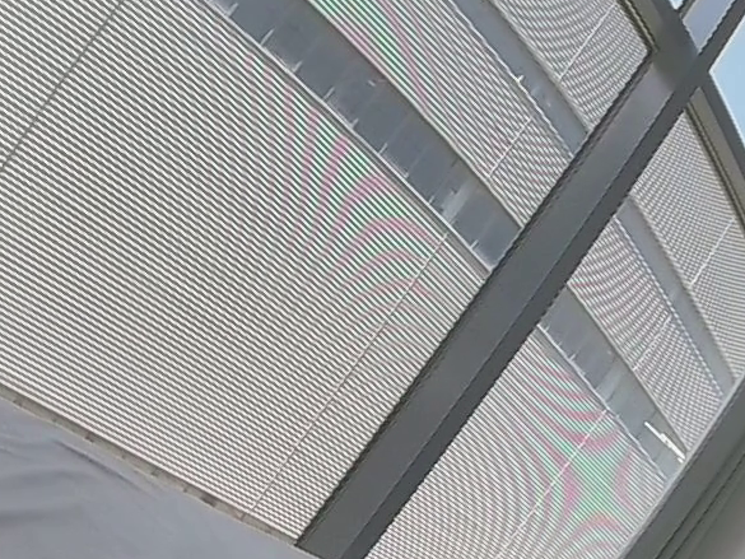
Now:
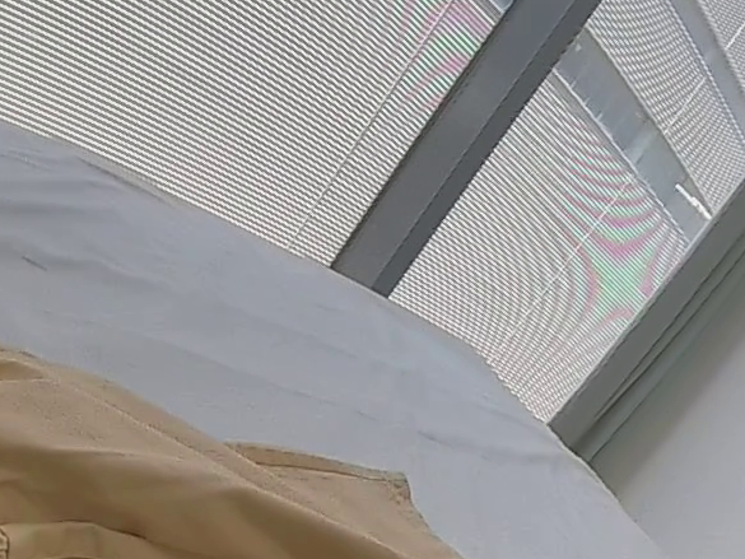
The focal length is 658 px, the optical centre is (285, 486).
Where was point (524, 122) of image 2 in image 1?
[509, 373]
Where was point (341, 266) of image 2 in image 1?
[320, 526]
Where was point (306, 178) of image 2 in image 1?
[289, 434]
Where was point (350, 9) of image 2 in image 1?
[336, 275]
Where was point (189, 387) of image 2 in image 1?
out of view
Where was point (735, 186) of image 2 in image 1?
[710, 421]
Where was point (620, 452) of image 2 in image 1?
out of view
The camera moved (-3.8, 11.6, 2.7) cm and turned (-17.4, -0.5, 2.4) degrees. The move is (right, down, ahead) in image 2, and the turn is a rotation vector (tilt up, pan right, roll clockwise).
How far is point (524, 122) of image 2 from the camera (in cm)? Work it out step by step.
Match in image 1: (509, 373)
Lens distortion: too large to triangulate
Depth ≈ 136.2 cm
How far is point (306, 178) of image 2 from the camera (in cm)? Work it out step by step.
Match in image 1: (289, 434)
Lens distortion: too large to triangulate
Depth ≈ 137.0 cm
